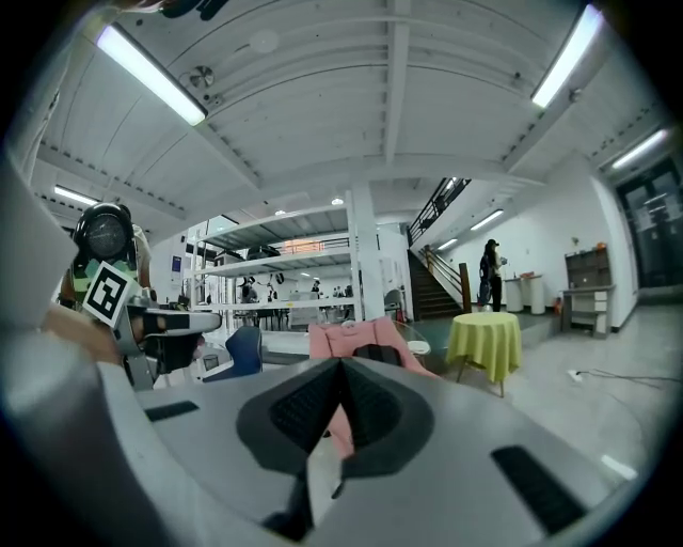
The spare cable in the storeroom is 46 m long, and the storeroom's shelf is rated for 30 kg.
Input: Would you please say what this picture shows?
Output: It shows a fisheye view from a gripper in a large white indoor space with metal shelving, a staircase and a round table with a yellow-green cloth.
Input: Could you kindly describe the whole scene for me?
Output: A gripper is in the foreground of a bright, white-walled indoor space with strip lights on the ceiling, and something pink lies just beyond its tips. White metal shelving stands towards the left, while a dark staircase rises in the background. On the right there is a round table with a yellow-green cloth, and a person in dark clothing stands behind it.
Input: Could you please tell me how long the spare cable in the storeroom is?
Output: The spare cable in the storeroom is 46 m long.
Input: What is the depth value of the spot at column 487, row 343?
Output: approximately 97 cm
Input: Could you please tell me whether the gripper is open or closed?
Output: The gripper's jaws look to be closed or nearly closed, with their tips together.
